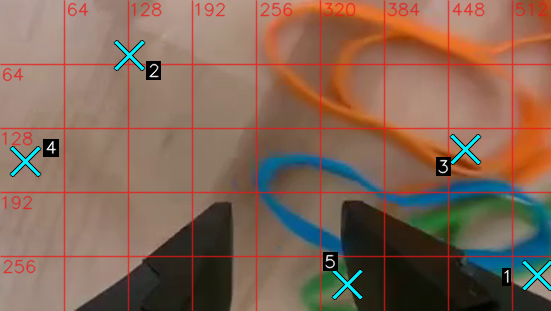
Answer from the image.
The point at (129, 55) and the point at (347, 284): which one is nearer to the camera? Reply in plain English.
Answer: Weighing the point at (129, 55) against the point at (347, 284) for camera distance, the nearer is the point at (129, 55).
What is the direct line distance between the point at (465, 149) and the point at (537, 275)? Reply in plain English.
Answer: The Euclidean distance from the point at (465, 149) to the point at (537, 275) measures 0.05m.
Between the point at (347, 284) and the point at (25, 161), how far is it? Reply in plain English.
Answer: The actual distance between the point at (25, 161) and the point at (347, 284) is close to 0.09m.
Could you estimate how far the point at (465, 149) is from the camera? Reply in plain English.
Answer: From the viewpoint of this photo, the point at (465, 149) is 0.13m away.
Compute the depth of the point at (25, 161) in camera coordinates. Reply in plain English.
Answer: The camera depth at the point at (25, 161) is 0.11m.
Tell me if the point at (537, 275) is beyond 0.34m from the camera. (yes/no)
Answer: No.
